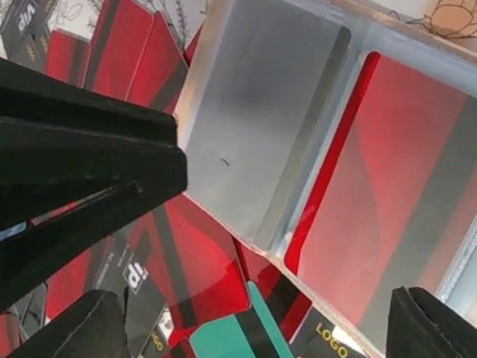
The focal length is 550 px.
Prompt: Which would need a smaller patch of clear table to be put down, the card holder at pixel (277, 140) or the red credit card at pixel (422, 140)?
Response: the red credit card

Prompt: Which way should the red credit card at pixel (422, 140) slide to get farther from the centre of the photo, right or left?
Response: right

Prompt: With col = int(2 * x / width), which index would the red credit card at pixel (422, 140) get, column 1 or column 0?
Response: column 1

